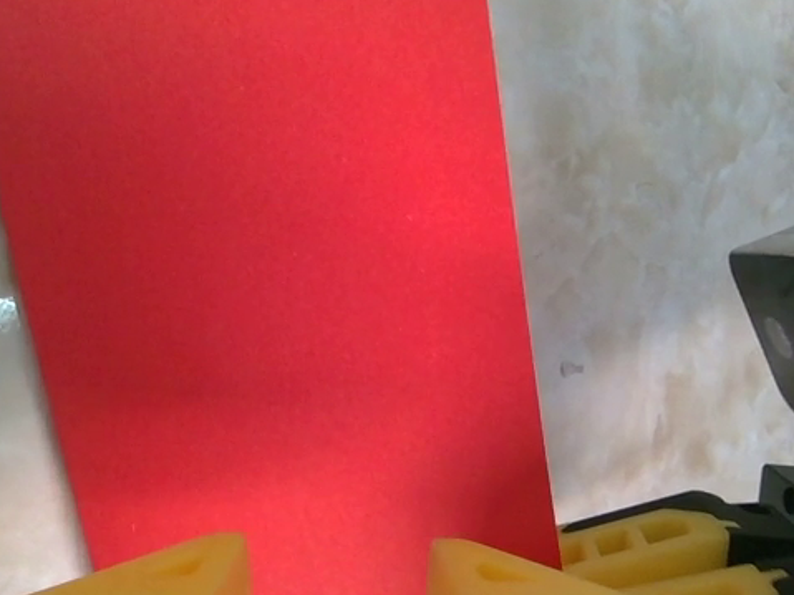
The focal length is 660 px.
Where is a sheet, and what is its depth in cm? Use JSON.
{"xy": [247, 257], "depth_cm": 12.2}
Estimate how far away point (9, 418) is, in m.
0.116
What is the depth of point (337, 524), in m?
0.129
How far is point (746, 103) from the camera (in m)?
0.314
